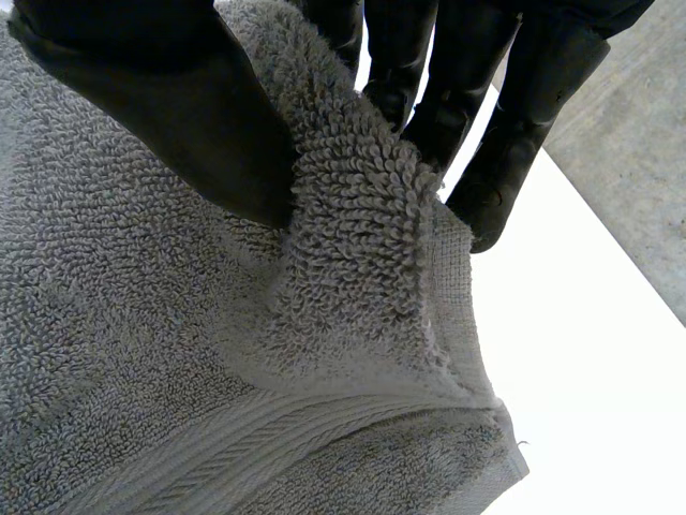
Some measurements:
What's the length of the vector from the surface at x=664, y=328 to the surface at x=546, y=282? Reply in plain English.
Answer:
As the crow flies, the surface at x=664, y=328 to the surface at x=546, y=282 is 18.7 centimeters.
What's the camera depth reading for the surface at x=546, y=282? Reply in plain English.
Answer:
Measured from the camera, the surface at x=546, y=282 is 47.2 centimeters away.
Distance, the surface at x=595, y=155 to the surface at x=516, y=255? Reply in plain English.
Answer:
The surface at x=595, y=155 and the surface at x=516, y=255 are 25.8 centimeters apart.
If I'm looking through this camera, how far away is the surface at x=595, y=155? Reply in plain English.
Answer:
From where the picture was taken, the surface at x=595, y=155 is about 60.2 centimeters away.
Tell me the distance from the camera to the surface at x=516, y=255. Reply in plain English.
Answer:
The range from the camera to the surface at x=516, y=255 is 47.3 centimeters.
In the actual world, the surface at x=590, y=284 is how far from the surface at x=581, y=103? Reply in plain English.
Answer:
Taking depth into account, the surface at x=590, y=284 and the surface at x=581, y=103 are 28.0 centimeters apart.
